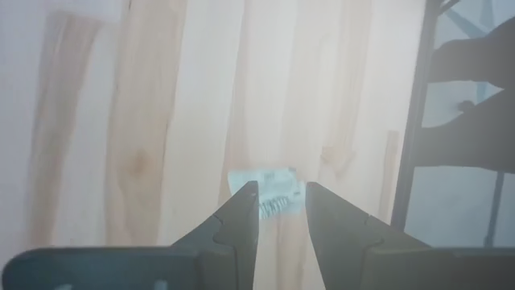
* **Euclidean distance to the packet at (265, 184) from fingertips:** 0.11 m
